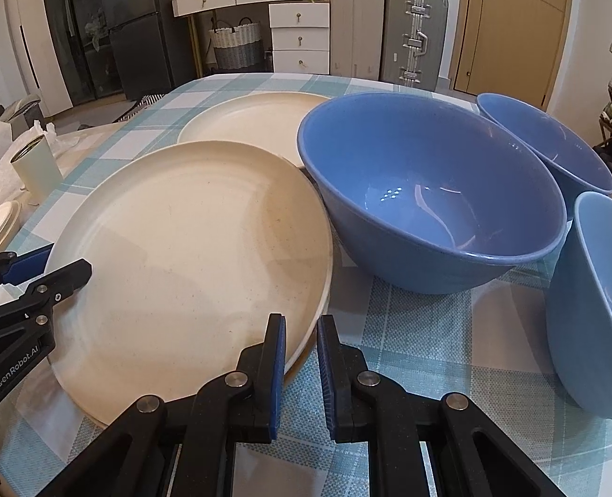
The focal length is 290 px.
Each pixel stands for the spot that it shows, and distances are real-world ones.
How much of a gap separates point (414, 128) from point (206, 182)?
181mm

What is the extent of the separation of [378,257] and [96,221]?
0.21 m

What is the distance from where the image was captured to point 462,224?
0.694ft

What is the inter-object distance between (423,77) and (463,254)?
6.502ft

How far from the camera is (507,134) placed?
17.8 centimetres

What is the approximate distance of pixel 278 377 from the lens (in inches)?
3.12

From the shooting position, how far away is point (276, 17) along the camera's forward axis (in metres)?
1.43

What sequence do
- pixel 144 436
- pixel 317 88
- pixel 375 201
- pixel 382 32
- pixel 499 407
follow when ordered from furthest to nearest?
pixel 382 32
pixel 317 88
pixel 375 201
pixel 499 407
pixel 144 436

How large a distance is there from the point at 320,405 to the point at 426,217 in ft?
0.54

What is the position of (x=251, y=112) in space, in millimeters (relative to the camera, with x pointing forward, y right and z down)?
(371, -76, -193)

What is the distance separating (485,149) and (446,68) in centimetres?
256.1

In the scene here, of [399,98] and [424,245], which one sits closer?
[424,245]

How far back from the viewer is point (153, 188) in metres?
0.21

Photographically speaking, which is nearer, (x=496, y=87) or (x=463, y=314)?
(x=463, y=314)

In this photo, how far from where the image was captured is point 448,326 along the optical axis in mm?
179

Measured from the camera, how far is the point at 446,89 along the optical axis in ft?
6.59

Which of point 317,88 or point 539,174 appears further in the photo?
point 317,88

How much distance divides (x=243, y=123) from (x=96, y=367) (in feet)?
1.08

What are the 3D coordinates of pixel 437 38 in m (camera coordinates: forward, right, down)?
(1.319, 0.841, -1.324)

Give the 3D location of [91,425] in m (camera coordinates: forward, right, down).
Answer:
(0.128, -0.148, 0.122)

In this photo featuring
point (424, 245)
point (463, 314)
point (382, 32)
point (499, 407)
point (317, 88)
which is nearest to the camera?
point (424, 245)

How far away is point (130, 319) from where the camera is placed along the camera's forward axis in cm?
15.7

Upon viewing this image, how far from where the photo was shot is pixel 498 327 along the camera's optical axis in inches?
6.86
